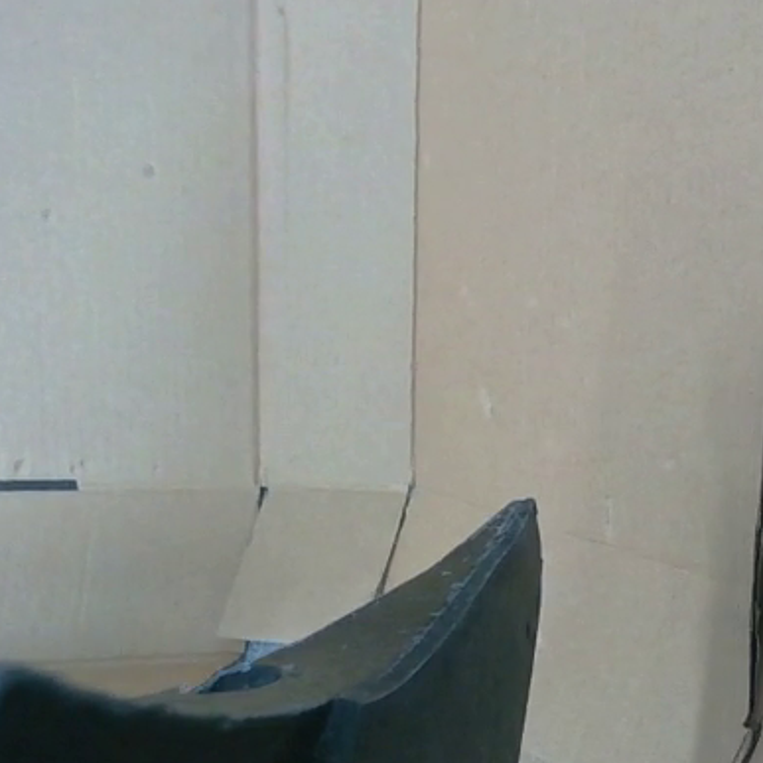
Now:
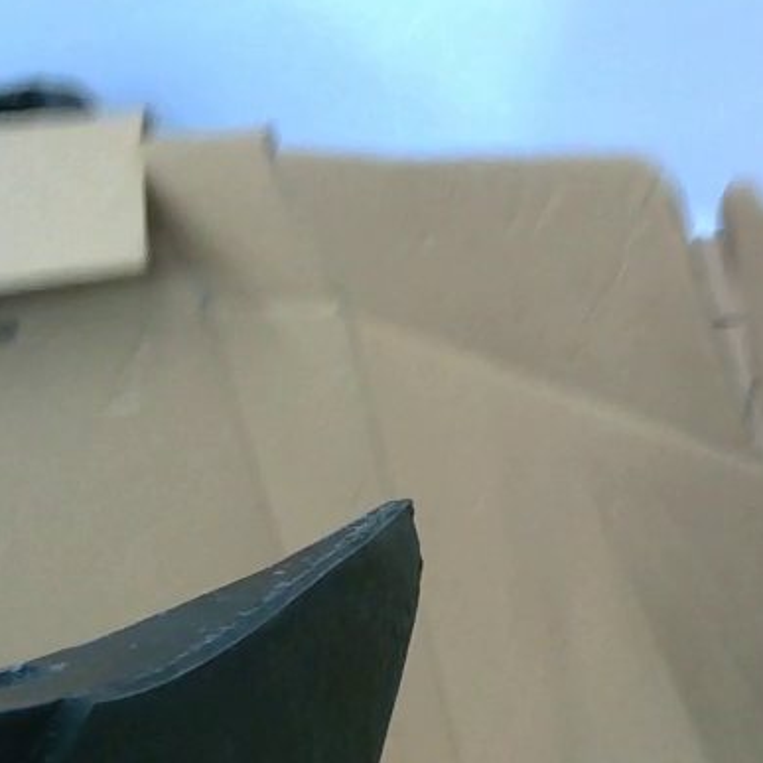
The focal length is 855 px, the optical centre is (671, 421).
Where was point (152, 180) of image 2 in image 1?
out of view
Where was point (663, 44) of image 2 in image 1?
out of view
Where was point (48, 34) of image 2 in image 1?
out of view
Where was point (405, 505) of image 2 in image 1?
on the gripper
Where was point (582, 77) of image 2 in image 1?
out of view
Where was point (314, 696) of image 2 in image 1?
on the gripper
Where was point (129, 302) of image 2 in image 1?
out of view
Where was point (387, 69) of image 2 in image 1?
out of view
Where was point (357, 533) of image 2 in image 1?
on the gripper
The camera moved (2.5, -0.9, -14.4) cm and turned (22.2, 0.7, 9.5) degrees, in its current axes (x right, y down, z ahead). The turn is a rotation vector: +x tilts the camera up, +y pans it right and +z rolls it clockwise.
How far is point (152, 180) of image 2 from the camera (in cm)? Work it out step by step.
Match in image 1: out of view, so can't triangulate
Depth by eye: about 26.6 cm
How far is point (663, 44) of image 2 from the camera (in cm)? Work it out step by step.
Match in image 1: out of view, so can't triangulate
Depth by eye: about 62.6 cm
